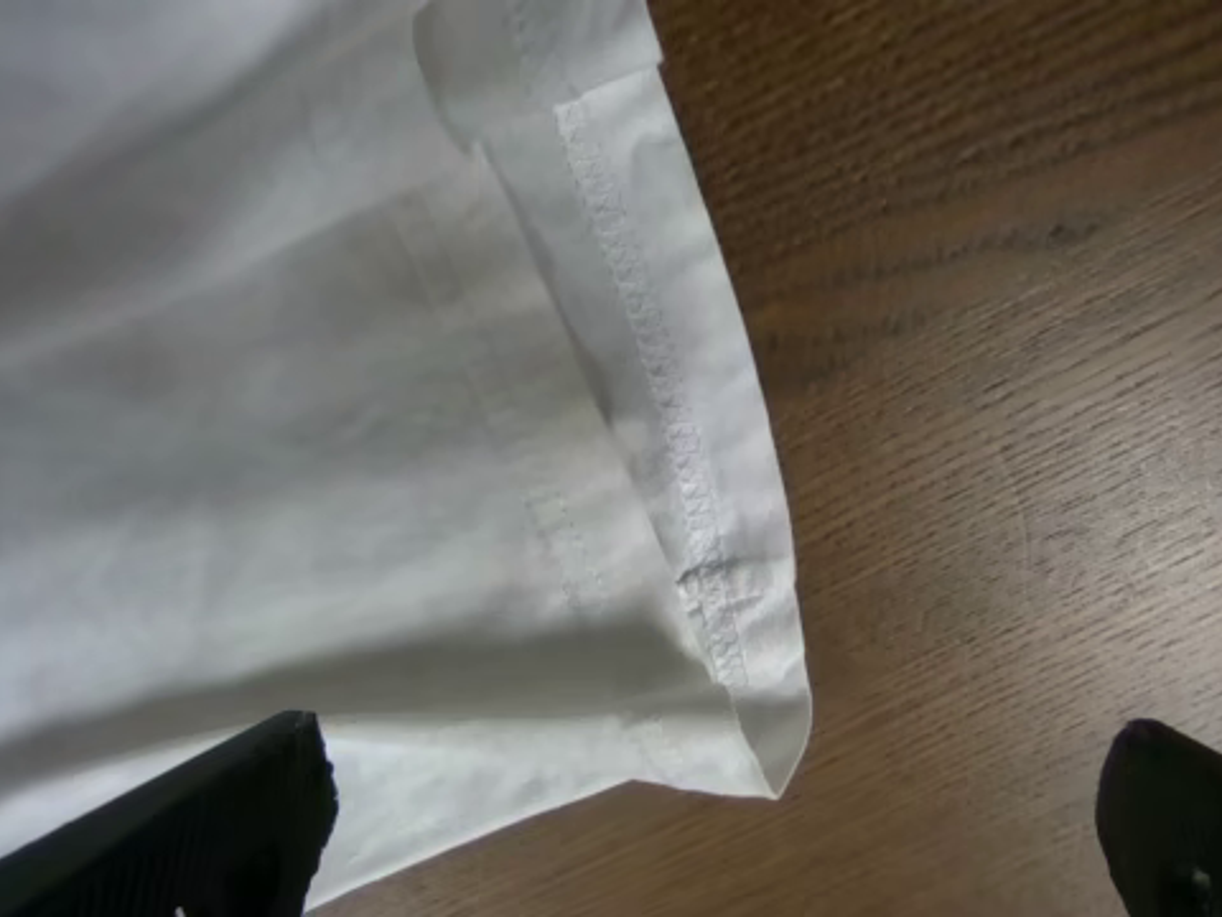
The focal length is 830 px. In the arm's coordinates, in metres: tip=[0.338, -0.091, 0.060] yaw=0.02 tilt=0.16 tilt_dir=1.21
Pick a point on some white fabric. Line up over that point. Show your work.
White fabric: pixel (342, 449)
Going straight down, the gripper lands at: (694, 534)
Gap right in the picture ≈ -0.067 m
Gap up in the picture ≈ 0.017 m
Picture right, in the arm's axes = (cos(yaw), sin(yaw)) = (cos(0.02), sin(0.02)) = (1.000, 0.020)
Picture up, in the arm's axes = (-sin(yaw), cos(yaw)) = (-0.020, 1.000)
Move = gap right · picture right + gap up · picture up = -0.067 · (1.000, 0.020) + 0.017 · (-0.020, 1.000) = (-0.067, 0.016) m
Goal = tip + move = (0.338, -0.091) + (-0.067, 0.016) = (0.271, -0.075) m
Distance to move = √((-0.067)² + 0.016²) = 0.069 m
Lined up to begin with (within 0.02 m)? 0.069 ≥ 0.02, so no
